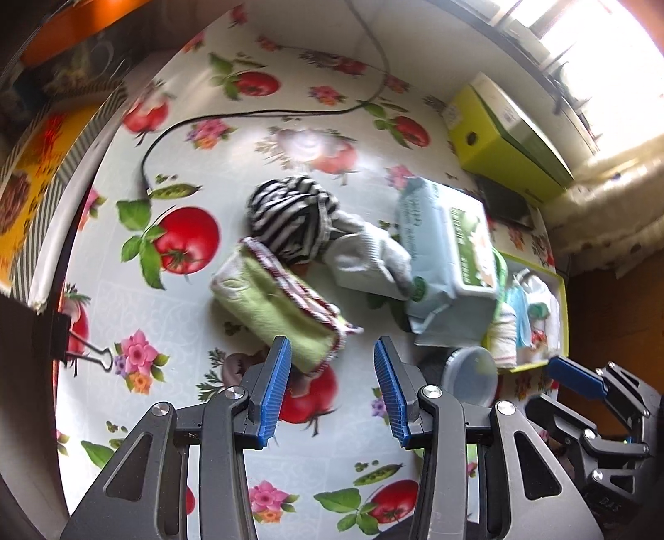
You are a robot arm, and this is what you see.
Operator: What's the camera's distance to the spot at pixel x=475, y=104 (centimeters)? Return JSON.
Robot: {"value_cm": 29.9}
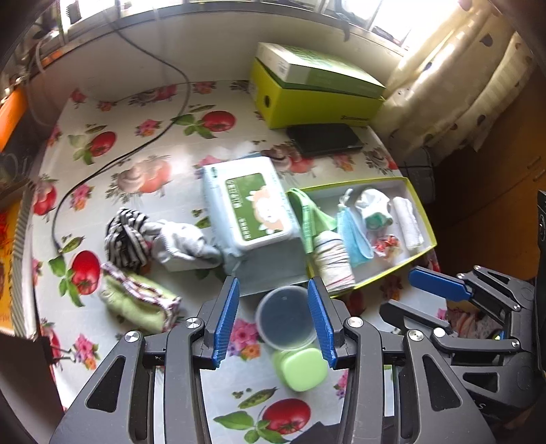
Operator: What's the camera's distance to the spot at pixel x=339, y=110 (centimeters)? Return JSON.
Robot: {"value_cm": 37.4}
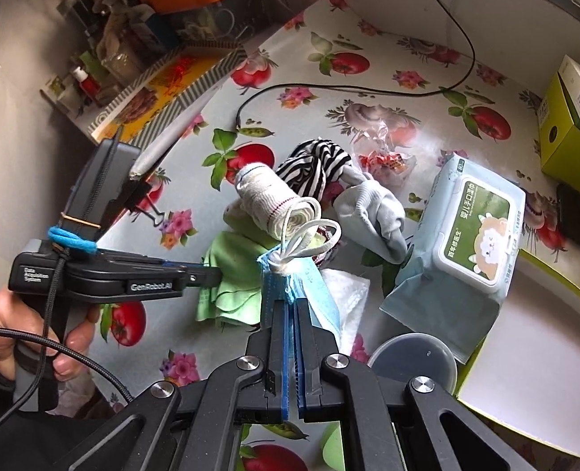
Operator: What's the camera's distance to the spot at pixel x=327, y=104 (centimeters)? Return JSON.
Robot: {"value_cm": 35.6}
